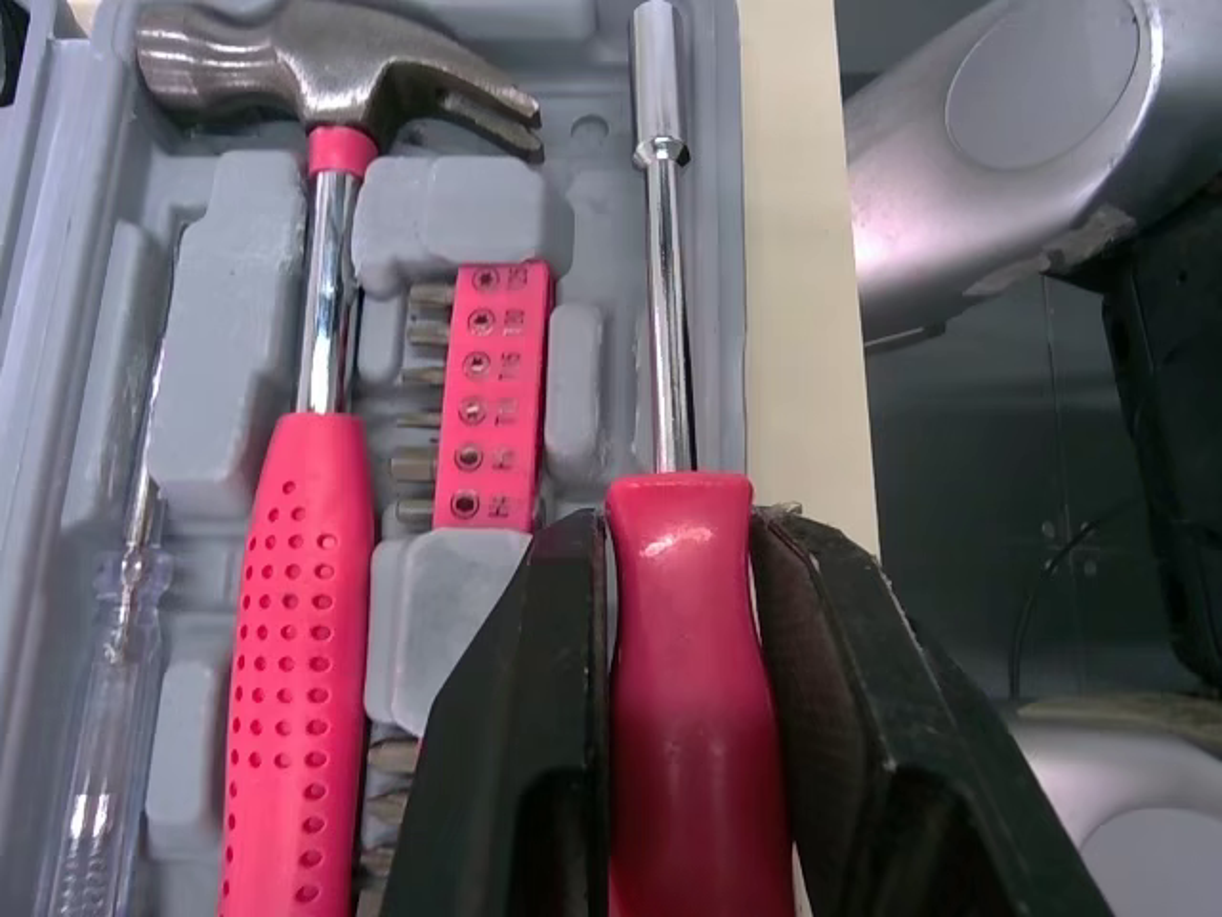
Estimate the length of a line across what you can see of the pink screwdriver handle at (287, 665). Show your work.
Actual size ≈ 2.0 cm
Endpoints: (233, 663), (362, 670)
Apparent size = √((362 − 233)² + (670 − 663)²) = 129 px
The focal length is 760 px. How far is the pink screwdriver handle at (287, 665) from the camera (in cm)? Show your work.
Distance from the camera = focal length × actual size / apparent size = 760 × 2.0 / 129 = 11.8 cm
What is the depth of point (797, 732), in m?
0.07
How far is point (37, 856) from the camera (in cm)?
11.3
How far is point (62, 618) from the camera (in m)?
0.12
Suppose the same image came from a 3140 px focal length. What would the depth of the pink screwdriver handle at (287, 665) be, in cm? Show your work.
Distance from the camera = focal length × actual size / apparent size = 3140 × 2.0 / 129 = 48.7 cm
